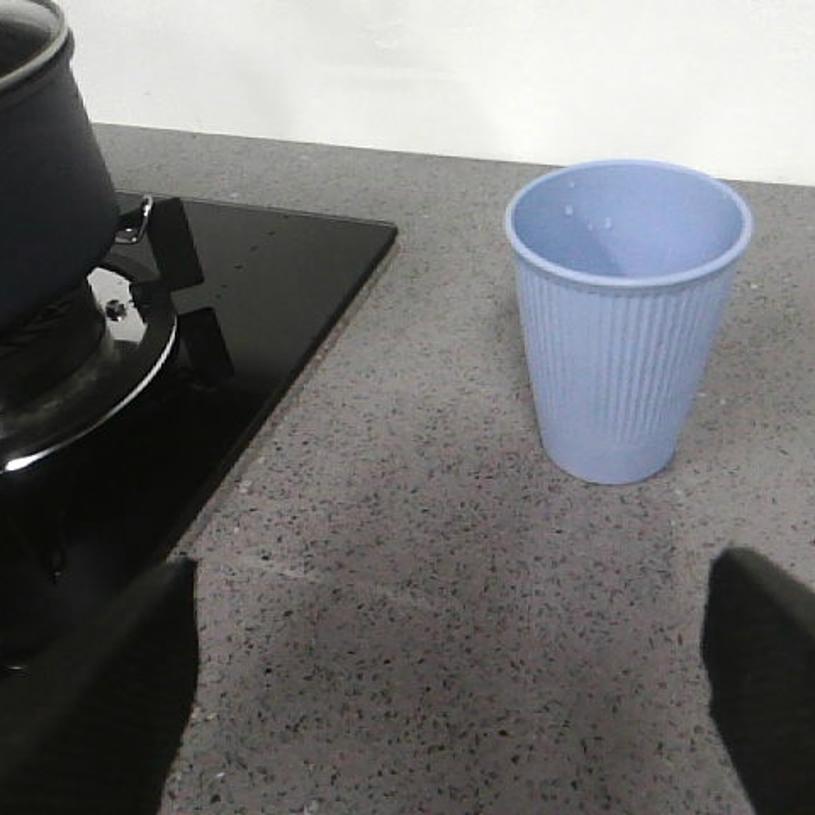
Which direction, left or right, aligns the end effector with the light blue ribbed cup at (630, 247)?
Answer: right
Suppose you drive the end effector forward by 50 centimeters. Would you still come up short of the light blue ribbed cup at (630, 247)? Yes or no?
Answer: no
